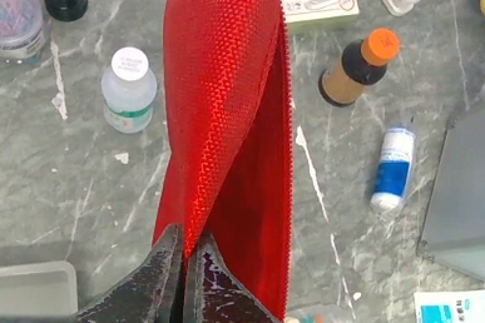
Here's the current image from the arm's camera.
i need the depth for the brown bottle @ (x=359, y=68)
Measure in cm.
44.5 cm.
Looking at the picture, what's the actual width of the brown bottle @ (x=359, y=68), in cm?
4.2 cm.
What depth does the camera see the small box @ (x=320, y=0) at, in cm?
49.6 cm.
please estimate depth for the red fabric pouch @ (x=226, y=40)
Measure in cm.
11.5 cm.
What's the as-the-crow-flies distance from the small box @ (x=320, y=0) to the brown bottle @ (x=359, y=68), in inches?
3.9 in.
